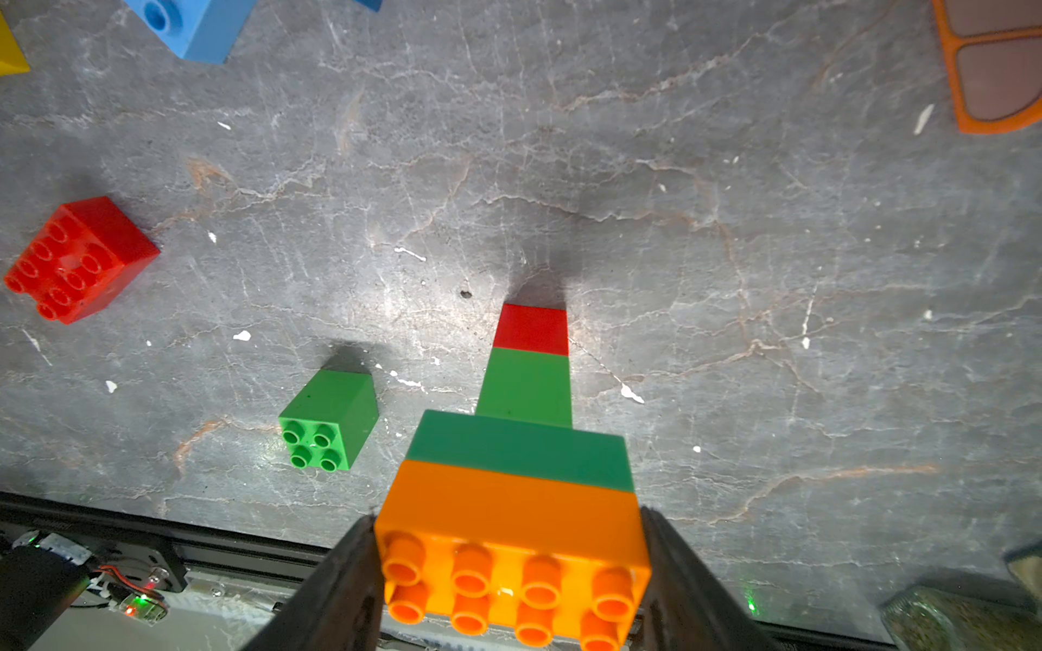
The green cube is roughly two inches across.
